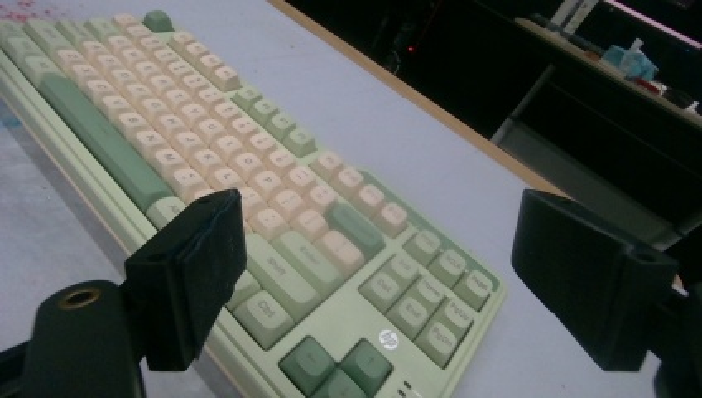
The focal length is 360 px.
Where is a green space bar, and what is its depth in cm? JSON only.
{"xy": [128, 168], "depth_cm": 19.0}
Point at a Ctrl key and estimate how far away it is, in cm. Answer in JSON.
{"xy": [262, 315], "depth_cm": 15.8}
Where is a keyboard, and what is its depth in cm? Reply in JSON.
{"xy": [356, 315], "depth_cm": 18.1}
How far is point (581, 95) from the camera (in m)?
1.385
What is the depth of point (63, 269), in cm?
16.9
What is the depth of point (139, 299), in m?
0.065
